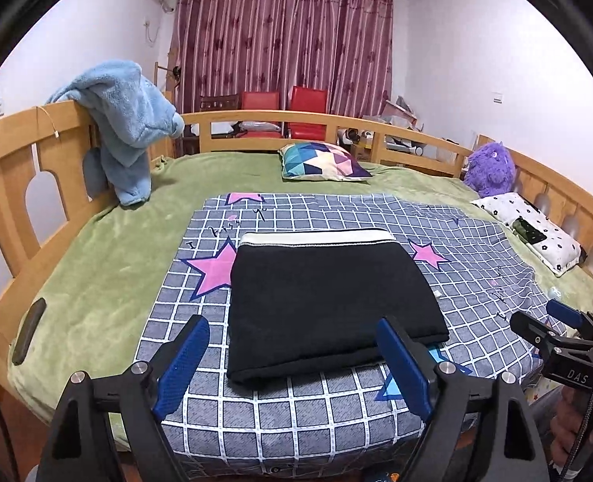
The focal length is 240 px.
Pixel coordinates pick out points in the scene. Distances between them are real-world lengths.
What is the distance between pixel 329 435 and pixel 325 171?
877 mm

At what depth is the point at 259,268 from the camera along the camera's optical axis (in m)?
0.39

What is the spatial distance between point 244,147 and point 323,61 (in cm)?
168.7

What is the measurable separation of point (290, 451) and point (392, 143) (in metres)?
2.42

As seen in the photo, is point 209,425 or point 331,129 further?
point 331,129

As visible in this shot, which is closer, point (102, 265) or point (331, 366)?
point (331, 366)

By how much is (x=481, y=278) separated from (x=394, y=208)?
0.38 metres

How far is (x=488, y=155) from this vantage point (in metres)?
1.08

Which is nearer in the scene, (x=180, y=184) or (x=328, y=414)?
(x=328, y=414)

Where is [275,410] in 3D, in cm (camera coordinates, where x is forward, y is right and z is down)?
(22.7, -2.4, 19.2)

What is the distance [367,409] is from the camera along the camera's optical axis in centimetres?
23.1

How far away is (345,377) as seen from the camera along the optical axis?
0.27 meters

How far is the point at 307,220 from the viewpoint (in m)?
0.60

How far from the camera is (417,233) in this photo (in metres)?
0.62

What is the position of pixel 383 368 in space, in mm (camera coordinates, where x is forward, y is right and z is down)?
(280, 119, 171)

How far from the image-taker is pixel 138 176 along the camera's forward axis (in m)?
0.67

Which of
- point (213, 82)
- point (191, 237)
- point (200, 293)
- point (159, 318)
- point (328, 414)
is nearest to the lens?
point (328, 414)

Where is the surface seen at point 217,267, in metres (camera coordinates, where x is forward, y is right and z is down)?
(0.443, -0.150, 0.049)

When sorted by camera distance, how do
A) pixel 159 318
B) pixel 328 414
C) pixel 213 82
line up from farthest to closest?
pixel 213 82
pixel 159 318
pixel 328 414

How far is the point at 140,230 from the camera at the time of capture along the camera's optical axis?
1.761 feet

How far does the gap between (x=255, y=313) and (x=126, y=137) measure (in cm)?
62.2

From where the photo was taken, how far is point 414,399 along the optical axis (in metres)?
0.06
